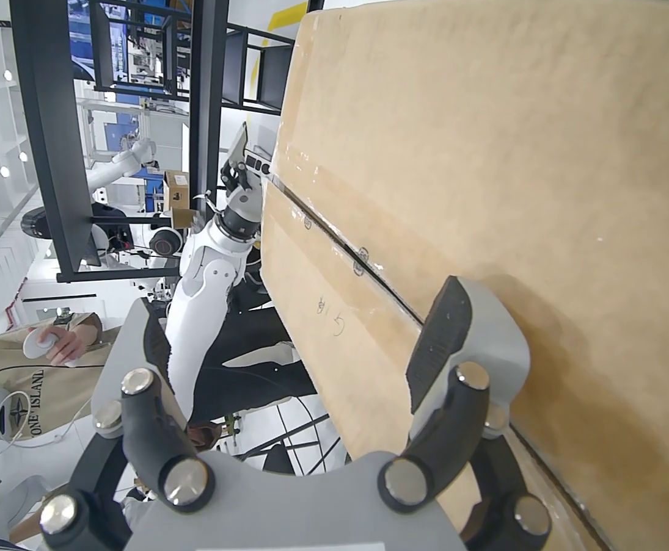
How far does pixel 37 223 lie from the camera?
3.971ft

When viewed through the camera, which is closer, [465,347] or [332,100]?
[465,347]

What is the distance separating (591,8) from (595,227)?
62 mm

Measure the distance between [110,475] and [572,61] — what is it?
0.557 ft

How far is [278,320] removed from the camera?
101.6 cm

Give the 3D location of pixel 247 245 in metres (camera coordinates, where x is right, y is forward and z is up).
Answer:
(-0.139, 0.467, 0.046)

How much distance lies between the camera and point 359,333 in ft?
0.58

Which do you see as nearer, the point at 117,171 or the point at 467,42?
the point at 467,42

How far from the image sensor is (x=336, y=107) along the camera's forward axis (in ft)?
0.57

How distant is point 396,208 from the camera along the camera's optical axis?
0.14m

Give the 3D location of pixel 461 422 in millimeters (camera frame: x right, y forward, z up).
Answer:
(29, 70, -34)

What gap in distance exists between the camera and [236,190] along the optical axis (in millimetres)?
397

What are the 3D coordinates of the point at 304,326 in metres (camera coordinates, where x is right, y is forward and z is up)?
(-0.024, 0.238, -0.042)

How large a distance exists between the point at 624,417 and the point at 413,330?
7.5cm

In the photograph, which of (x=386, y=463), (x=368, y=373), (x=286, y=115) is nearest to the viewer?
(x=386, y=463)

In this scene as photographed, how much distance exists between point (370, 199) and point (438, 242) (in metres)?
0.05

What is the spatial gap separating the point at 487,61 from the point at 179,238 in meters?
1.16

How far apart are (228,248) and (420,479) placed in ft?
1.45

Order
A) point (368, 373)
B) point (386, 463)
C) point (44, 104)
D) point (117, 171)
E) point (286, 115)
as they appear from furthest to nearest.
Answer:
point (117, 171), point (44, 104), point (286, 115), point (368, 373), point (386, 463)

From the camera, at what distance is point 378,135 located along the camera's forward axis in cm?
14.9

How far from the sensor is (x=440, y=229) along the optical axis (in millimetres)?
124

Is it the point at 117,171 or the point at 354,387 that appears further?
the point at 117,171

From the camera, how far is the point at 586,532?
0.288ft
